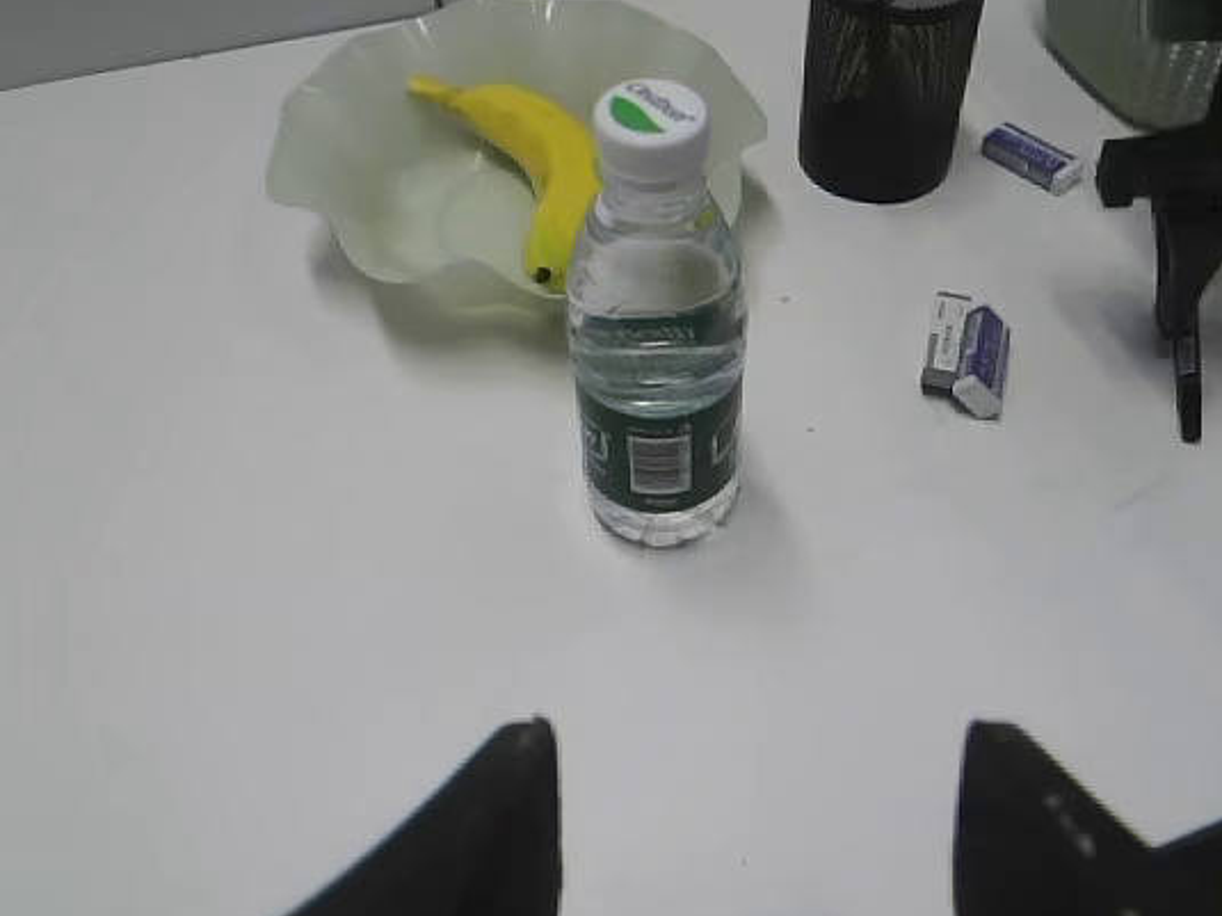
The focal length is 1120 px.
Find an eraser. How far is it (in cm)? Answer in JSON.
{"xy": [1013, 147], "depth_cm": 56.6}
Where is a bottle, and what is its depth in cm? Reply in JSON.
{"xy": [656, 302], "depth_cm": 33.0}
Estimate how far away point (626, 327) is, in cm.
33.5
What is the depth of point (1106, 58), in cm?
58.5
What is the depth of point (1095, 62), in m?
0.596
